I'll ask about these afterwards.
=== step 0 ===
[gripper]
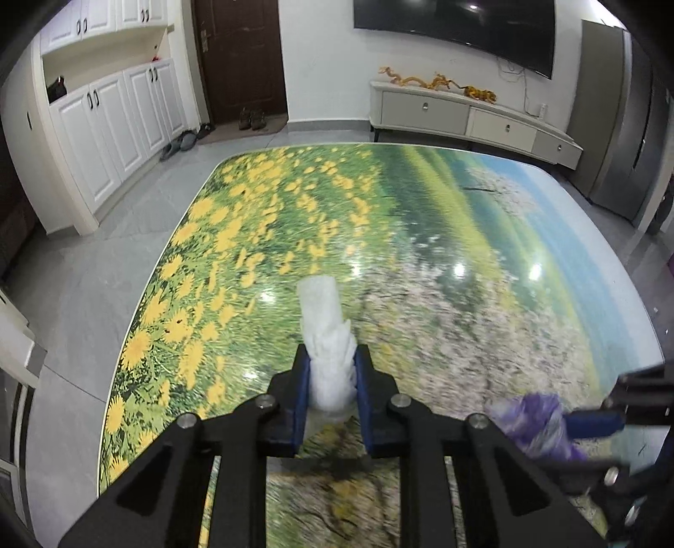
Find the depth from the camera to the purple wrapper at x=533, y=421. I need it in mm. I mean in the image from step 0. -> Close to 87 mm.
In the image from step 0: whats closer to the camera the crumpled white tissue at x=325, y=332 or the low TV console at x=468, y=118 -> The crumpled white tissue is the nearer one.
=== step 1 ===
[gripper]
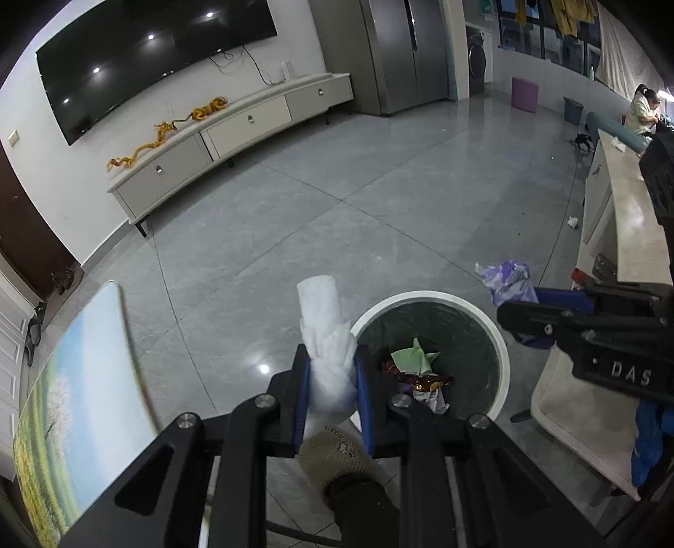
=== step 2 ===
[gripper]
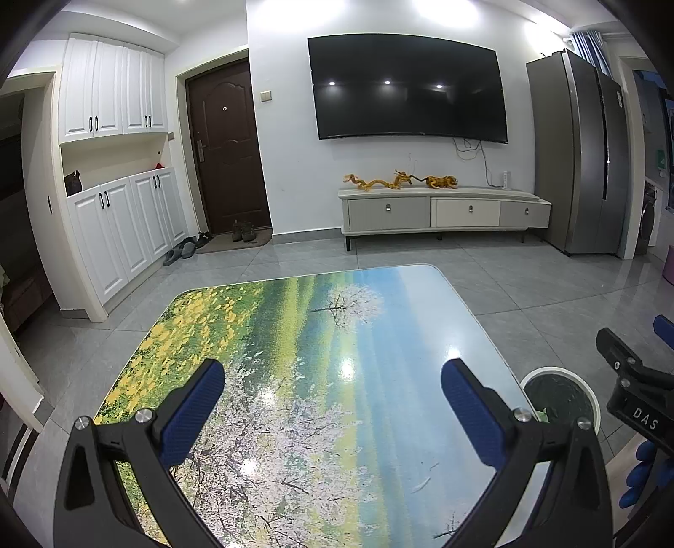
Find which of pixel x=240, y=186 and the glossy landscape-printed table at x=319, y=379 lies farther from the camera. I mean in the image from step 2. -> The farther one is pixel x=240, y=186.
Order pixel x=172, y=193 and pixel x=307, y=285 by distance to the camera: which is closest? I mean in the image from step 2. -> Pixel x=307, y=285, by the look of it.
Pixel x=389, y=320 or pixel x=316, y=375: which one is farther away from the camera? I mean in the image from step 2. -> Pixel x=389, y=320 sits farther back.
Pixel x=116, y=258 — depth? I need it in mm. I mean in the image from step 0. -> Somewhere near 880 mm.
